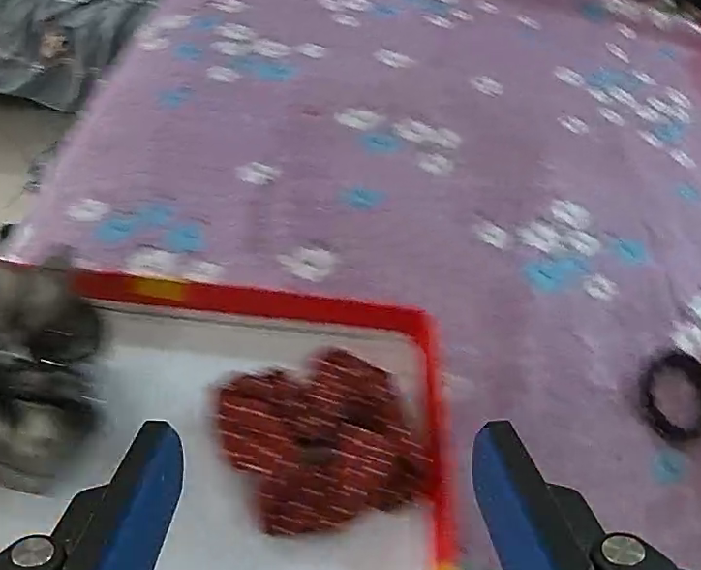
pixel (315, 107) camera range - 16.4 inches.
more distant of pixel (499, 153) / pixel (358, 471) - Pixel (499, 153).
camera range to pixel (57, 323) - 9.0 inches.
closer: pixel (660, 9) or pixel (69, 341) - Pixel (69, 341).
estimated depth of pixel (698, 273) - 14.9 inches.
